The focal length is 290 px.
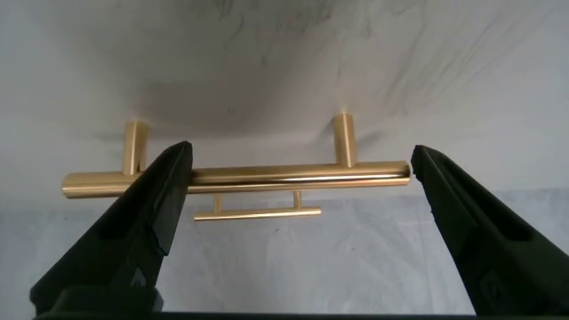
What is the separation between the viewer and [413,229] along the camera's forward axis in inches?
21.03

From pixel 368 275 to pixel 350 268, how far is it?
3.2 cm

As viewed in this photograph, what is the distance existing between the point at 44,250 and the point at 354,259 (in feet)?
1.800

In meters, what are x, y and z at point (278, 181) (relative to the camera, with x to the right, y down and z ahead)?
(-0.002, 0.012, 0.156)

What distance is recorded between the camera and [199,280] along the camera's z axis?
0.499 metres

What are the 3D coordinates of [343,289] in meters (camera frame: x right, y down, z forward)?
(0.104, 0.224, 0.498)

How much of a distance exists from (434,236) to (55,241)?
68.2 cm

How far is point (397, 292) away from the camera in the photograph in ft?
1.633

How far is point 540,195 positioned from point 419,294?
31.9 cm

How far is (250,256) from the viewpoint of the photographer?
512 mm

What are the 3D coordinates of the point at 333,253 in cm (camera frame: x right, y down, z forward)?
(9.0, 16.9, 51.7)

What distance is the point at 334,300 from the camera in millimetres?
492

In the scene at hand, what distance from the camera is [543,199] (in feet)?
1.836

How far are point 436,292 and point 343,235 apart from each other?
18.3cm

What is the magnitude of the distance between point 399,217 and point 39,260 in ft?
2.122

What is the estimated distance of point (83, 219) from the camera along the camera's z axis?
521 mm

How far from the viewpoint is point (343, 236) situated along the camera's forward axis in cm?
52.6

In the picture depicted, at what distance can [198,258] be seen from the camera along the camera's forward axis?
50.9 centimetres
